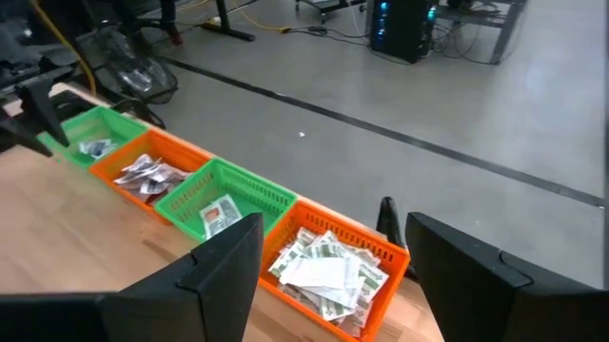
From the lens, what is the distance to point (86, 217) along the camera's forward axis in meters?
0.456

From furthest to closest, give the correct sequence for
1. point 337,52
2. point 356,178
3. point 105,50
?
point 337,52
point 105,50
point 356,178

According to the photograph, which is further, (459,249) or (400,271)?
(400,271)

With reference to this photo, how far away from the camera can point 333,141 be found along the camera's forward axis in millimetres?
1886

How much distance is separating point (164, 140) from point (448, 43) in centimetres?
291.8

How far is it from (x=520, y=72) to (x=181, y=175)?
2762mm

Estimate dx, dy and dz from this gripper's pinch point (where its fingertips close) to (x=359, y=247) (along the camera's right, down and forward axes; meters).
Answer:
(0.047, 0.072, 0.252)

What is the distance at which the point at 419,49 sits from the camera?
2506 mm

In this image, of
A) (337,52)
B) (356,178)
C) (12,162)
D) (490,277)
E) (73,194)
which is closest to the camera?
(490,277)

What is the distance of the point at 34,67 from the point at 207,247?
17.06 inches

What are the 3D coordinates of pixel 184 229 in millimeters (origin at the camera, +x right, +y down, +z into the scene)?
(-152, 71, 371)

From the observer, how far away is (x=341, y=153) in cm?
179.6

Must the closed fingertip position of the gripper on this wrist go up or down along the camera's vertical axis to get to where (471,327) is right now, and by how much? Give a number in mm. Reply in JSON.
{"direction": "down", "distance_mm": 18}

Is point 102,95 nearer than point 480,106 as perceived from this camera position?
No

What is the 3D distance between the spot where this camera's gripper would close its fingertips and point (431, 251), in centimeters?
3.3

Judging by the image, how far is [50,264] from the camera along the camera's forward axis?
40.2cm

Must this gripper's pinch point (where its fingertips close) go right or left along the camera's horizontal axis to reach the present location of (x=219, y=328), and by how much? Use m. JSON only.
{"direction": "left", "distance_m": 0.031}

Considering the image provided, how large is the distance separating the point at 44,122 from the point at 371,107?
1.946m

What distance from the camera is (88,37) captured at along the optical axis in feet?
8.123

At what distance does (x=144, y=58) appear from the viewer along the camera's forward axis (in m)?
2.009

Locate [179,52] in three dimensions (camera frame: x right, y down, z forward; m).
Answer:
(-1.242, -1.122, 2.908)

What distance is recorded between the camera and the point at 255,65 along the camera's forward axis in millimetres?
2657

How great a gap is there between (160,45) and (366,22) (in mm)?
2053

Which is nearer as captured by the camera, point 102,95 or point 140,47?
point 140,47

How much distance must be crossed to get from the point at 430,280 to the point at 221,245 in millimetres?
60

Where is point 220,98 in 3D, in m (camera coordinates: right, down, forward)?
(-0.668, -0.539, 2.289)

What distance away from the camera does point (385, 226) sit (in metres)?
0.395
